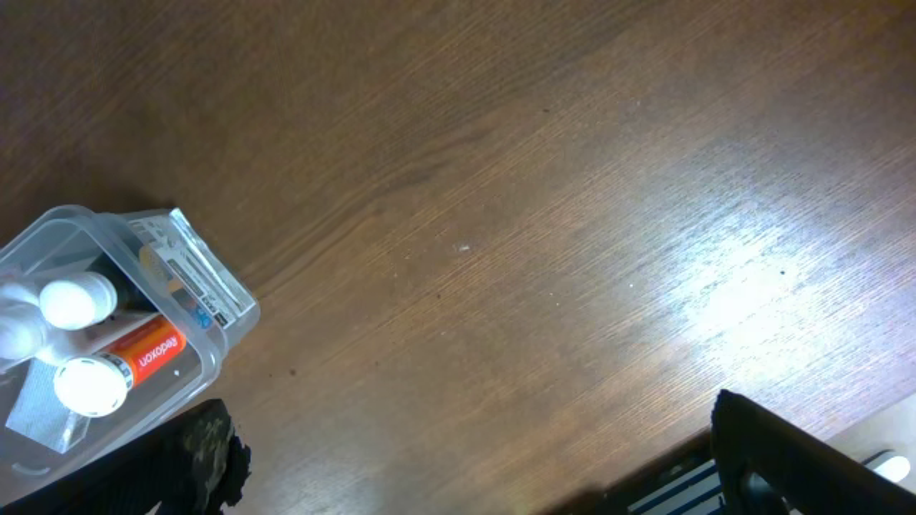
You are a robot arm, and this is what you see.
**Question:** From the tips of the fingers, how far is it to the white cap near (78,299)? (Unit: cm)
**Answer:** 25.9 cm

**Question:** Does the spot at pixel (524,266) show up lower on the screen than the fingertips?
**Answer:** no

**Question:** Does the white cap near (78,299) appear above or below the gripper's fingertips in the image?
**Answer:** above

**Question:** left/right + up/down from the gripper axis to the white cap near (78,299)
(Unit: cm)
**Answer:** 20.7 cm left, then 5.6 cm down

